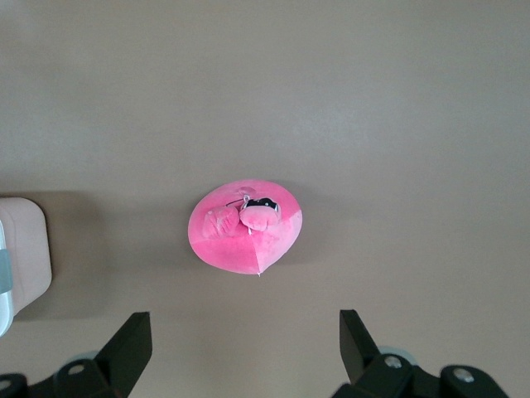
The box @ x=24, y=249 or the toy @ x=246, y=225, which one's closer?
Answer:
The toy
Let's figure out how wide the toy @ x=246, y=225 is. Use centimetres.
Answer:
17.4 centimetres
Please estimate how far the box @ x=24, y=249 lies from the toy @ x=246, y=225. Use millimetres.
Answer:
390 millimetres
